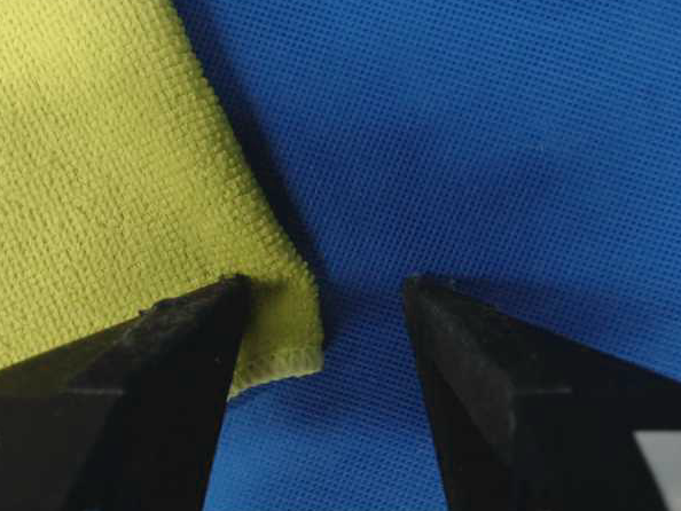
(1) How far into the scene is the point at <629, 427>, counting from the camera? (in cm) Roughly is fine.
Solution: 8 cm or so.
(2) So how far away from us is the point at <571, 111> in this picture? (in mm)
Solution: It's 167 mm away.
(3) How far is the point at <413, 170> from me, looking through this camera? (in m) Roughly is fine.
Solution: 0.17 m or so.
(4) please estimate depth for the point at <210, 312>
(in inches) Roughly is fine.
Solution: It's 5 in away.
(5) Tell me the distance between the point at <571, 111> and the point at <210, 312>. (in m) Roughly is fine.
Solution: My estimate is 0.09 m.
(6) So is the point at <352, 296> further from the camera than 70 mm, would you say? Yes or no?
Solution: yes
